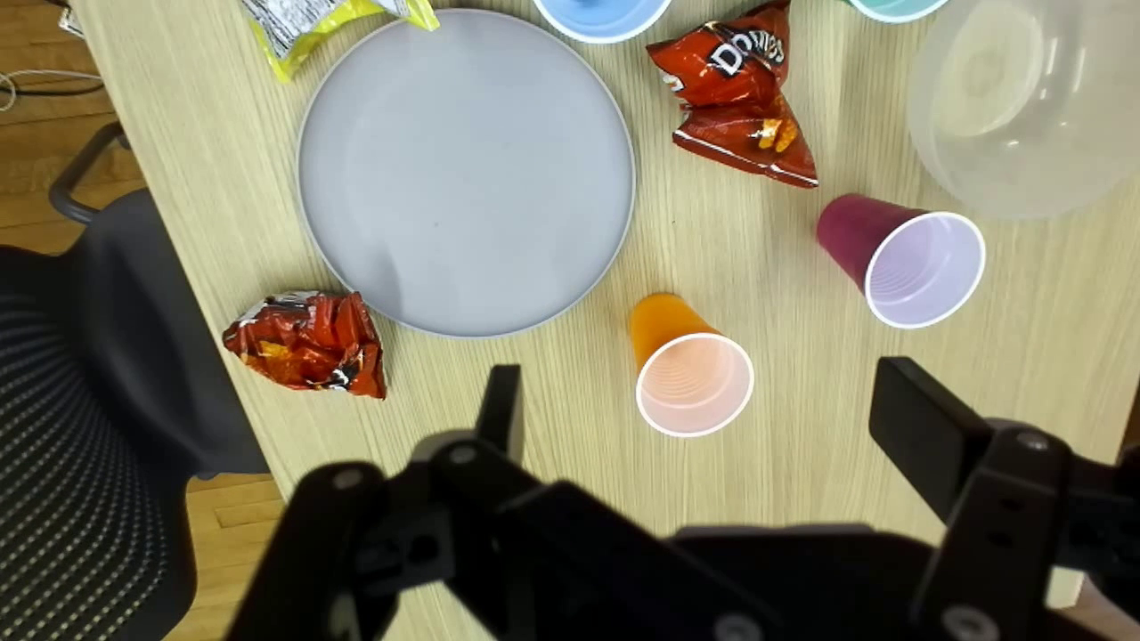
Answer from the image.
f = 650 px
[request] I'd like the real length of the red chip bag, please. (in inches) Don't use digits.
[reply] five inches
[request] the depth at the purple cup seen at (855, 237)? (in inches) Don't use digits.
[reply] twenty inches
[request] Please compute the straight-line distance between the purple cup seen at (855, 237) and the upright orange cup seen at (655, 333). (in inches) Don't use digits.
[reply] seven inches
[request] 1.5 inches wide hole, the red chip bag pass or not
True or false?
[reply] false
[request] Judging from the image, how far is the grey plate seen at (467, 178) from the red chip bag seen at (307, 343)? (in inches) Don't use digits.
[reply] seven inches
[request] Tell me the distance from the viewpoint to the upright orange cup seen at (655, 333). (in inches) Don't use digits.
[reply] twenty-one inches
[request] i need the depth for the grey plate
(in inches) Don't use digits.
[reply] twenty-one inches
